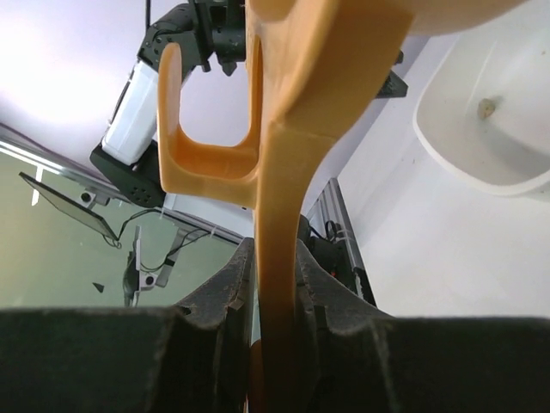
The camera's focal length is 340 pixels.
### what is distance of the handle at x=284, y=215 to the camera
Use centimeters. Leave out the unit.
8

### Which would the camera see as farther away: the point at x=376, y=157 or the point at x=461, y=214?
point at x=376, y=157

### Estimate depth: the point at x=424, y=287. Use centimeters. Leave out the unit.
41

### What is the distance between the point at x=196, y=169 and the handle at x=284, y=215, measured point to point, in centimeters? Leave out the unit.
5

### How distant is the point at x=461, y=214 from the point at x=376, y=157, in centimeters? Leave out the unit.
32

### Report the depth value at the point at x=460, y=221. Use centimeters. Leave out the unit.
40

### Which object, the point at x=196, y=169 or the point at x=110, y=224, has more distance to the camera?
point at x=110, y=224

